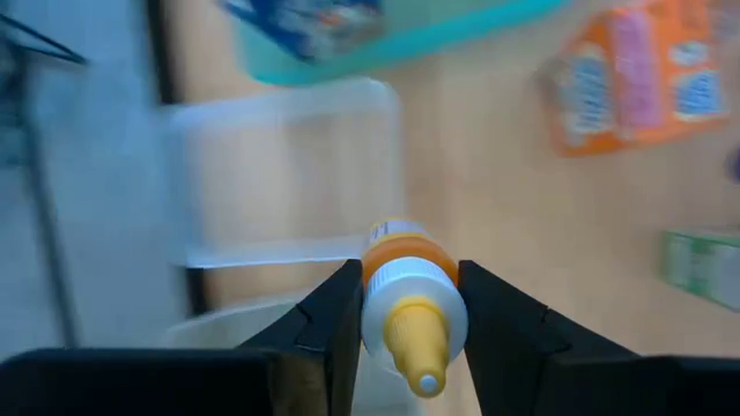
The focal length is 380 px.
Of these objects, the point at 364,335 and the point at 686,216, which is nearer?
the point at 364,335

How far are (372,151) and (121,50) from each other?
139.8 cm

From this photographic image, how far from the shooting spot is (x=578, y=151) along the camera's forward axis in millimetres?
259

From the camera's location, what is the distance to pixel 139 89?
1293 mm

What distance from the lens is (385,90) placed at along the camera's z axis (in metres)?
0.320

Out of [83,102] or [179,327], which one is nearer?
[179,327]

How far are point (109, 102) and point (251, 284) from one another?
1348 millimetres

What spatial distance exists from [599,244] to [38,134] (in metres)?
1.837

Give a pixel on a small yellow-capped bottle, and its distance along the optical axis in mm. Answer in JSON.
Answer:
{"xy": [407, 302], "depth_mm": 90}

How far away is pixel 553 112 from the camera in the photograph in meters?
0.289

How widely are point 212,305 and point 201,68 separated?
0.749 ft

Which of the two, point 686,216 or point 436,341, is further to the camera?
point 686,216

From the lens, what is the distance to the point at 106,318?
4.678 ft

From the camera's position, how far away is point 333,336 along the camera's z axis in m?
0.065

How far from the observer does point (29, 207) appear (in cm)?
144.0

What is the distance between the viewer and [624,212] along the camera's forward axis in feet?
0.977

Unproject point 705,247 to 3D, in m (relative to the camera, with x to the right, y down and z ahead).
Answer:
(0.221, 0.024, 0.246)

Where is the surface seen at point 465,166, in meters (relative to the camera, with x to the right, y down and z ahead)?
(0.078, -0.038, 0.316)
